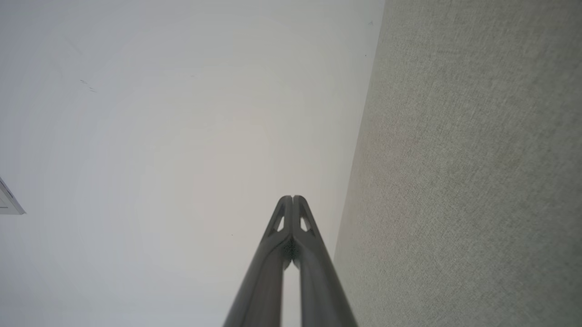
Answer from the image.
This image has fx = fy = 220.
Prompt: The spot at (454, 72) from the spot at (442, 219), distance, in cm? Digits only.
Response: 10.7

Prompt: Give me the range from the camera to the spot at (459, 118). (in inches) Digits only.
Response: 6.0

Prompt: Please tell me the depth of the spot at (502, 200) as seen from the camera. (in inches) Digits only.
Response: 4.9

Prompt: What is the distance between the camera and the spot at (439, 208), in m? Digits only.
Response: 0.169

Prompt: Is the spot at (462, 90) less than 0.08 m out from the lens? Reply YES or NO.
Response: NO

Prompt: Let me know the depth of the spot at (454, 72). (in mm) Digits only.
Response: 156

